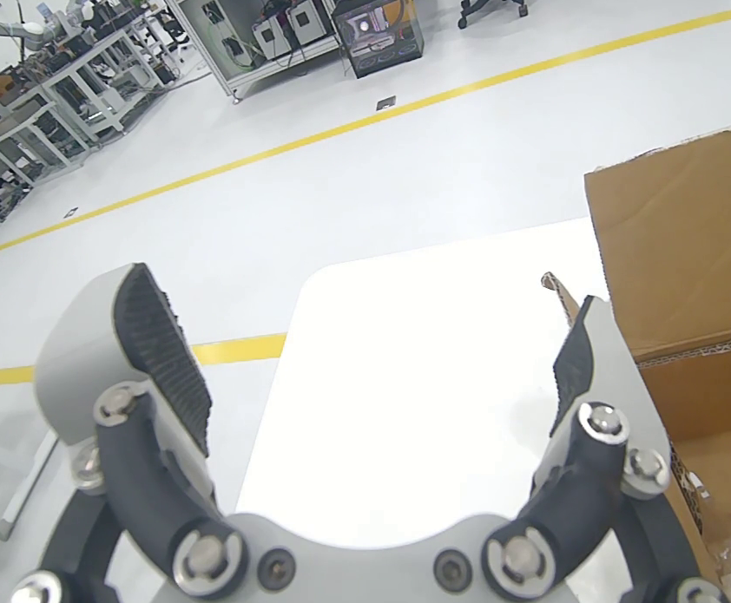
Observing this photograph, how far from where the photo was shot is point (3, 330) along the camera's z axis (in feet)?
7.862

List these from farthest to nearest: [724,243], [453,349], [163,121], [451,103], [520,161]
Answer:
[163,121]
[451,103]
[520,161]
[453,349]
[724,243]

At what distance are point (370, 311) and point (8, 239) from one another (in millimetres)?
4255

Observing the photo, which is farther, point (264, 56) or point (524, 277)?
point (264, 56)

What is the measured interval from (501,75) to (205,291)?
1.788m

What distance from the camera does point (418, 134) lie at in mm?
1954

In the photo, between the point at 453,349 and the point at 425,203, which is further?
the point at 425,203

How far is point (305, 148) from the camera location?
2.319 meters

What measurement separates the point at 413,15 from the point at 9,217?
13.604 ft

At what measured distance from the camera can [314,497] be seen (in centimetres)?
46.0

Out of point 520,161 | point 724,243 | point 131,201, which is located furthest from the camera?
point 131,201

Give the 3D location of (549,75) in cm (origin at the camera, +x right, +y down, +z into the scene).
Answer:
(86.1, -105.5, 184.8)

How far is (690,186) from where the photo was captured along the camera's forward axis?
21.9 centimetres

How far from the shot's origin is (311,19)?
2783mm

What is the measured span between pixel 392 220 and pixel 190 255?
108.7 cm

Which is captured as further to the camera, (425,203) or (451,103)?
(451,103)

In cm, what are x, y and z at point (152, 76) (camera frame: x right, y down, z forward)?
(-239.7, -251.6, 444.0)

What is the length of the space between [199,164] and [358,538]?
9.487ft

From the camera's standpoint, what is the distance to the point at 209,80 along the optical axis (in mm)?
4050

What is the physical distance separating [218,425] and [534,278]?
3.876ft

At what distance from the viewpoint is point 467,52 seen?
2295 millimetres

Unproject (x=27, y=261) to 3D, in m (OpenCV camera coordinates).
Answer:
(-2.462, -0.285, 2.927)

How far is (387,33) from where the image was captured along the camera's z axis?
2.444m
